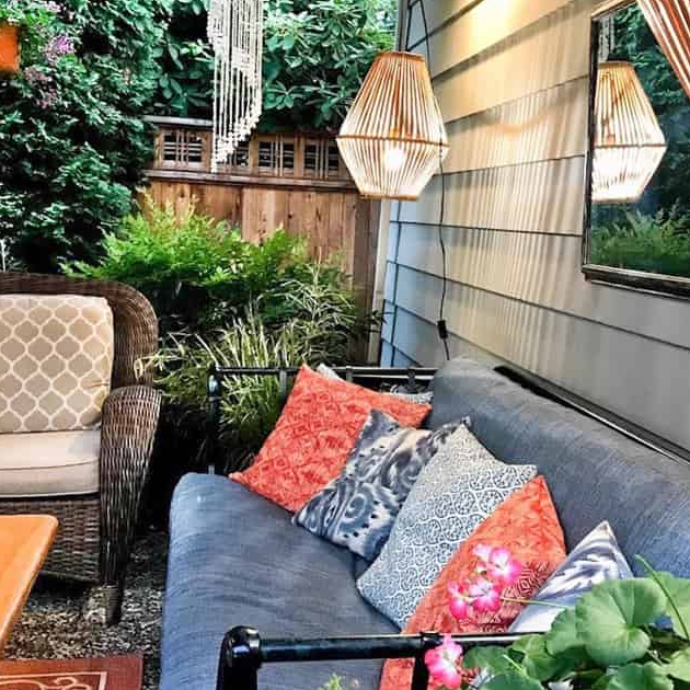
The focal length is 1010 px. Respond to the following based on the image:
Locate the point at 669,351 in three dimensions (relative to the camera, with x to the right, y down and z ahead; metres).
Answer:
(0.61, 0.01, 1.87)

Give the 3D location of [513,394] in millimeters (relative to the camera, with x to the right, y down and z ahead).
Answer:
(384, 114, 2277)

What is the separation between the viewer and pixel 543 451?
1895 millimetres

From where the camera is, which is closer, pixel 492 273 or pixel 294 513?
pixel 294 513

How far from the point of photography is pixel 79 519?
2.97 m

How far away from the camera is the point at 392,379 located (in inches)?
138

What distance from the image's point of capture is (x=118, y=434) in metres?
2.99

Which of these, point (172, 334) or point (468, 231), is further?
point (172, 334)

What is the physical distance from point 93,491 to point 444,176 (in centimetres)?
169

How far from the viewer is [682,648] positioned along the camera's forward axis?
0.85 meters

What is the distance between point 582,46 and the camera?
7.67 feet

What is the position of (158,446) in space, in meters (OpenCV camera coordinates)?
(-0.70, 0.38, 3.84)

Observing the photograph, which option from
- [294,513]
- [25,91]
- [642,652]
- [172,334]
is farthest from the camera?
[25,91]

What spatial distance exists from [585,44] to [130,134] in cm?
387

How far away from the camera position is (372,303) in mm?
4832

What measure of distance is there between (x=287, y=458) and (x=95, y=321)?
43.5 inches

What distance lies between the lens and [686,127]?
5.89 ft

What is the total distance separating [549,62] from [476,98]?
2.44ft

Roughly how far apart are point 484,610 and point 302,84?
5.52 m

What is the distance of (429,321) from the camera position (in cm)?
385

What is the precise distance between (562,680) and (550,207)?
1850mm

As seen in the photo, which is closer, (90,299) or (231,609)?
(231,609)

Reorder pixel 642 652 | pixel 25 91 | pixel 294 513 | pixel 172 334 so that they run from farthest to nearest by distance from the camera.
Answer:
pixel 25 91 → pixel 172 334 → pixel 294 513 → pixel 642 652
